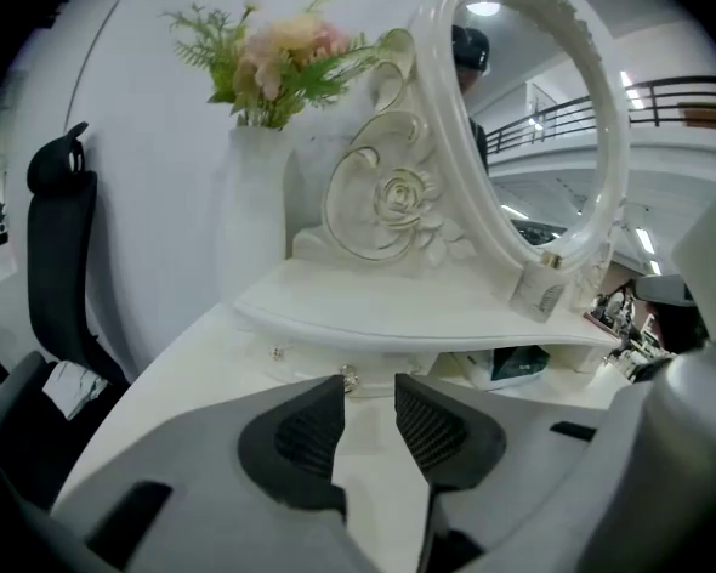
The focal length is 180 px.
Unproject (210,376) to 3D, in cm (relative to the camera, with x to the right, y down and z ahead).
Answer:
(-15.8, 9.6, 15.6)

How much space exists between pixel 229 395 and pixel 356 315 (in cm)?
15.3

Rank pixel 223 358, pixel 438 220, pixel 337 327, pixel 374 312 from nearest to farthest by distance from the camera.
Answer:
1. pixel 337 327
2. pixel 374 312
3. pixel 223 358
4. pixel 438 220

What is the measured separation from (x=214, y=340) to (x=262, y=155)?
0.743ft

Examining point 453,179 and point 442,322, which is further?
point 453,179

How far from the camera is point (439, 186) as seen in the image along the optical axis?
197 mm

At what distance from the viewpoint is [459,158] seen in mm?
172

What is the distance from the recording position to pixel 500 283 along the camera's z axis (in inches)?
9.41

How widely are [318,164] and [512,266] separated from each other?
318 millimetres

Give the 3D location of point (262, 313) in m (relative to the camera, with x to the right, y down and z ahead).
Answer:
(-0.068, 0.019, 0.122)

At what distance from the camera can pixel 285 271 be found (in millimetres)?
198

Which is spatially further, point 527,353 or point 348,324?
point 527,353

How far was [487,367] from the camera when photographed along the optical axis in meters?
0.182

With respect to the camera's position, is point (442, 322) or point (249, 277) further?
point (249, 277)

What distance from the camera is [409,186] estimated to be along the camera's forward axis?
185mm

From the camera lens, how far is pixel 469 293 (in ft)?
0.789

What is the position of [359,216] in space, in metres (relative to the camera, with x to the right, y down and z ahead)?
(0.002, -0.084, 0.211)

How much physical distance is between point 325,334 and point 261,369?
0.390 feet

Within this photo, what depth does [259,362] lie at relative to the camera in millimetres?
185

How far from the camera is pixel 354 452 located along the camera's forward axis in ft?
0.411

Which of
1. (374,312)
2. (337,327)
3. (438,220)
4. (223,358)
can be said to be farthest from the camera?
(438,220)

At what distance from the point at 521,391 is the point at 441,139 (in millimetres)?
346

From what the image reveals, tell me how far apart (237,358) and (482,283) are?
0.350 meters
